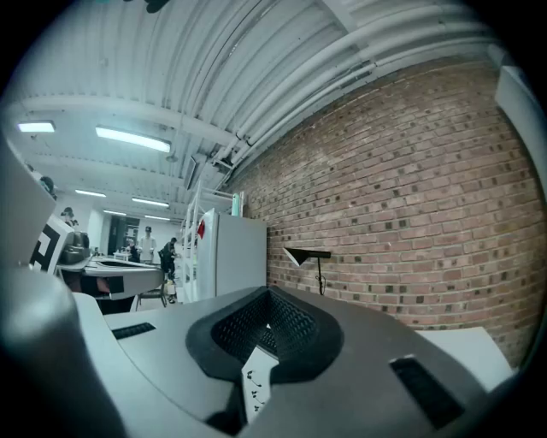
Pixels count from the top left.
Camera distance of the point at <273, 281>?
approximately 46.0 in

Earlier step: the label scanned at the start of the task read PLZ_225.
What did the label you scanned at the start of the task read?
The label read PLZ_225.

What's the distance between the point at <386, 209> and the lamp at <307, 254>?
approximately 21.4 in

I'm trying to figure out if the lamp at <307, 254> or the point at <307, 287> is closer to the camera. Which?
the lamp at <307, 254>

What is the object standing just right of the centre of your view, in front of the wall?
It is a lamp with an angled head on a thin dark stand.

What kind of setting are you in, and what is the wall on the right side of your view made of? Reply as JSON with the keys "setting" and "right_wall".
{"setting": "indoor workspace", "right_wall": "brick"}

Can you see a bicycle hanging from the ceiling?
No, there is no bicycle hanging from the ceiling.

